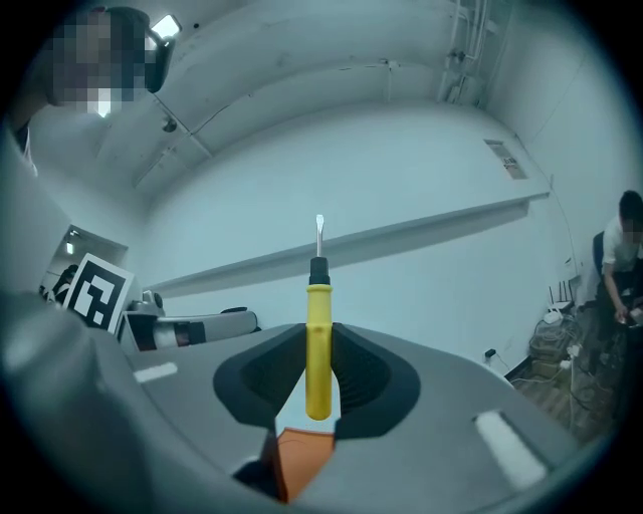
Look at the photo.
Question: How far off is the spot at (404, 163) from whoever took this picture? Use a full sentence.
Answer: The spot at (404, 163) appears at a camera distance of 3.3 ft.

Question: How far off is the spot at (200, 145) from whoever took this picture? Use a full sentence.
Answer: The spot at (200, 145) appears at a camera distance of 4.4 ft.

Question: How far off is the spot at (303, 146) from whoever took this picture? Use a full sentence.
Answer: The spot at (303, 146) appears at a camera distance of 4.1 ft.

Question: How far off is the spot at (430, 187) from whoever took this picture? Use a full sentence.
Answer: The spot at (430, 187) appears at a camera distance of 3.0 ft.

Question: How far off is the spot at (197, 186) from whoever took this picture? Use a full sentence.
Answer: The spot at (197, 186) appears at a camera distance of 4.9 ft.

Question: How far off is the spot at (461, 212) from whoever took this picture? Use a full sentence.
Answer: The spot at (461, 212) appears at a camera distance of 2.9 ft.

Question: distance camera the spot at (220, 137)
Use a full sentence.
Answer: The spot at (220, 137) has a depth from the camera of 4.6 ft.

Question: What is the Euclidean distance between the spot at (220, 137) and the spot at (197, 186)? Use a full sentence.
Answer: The spot at (197, 186) lies at a distance from the spot at (220, 137) of about 2.2 ft.

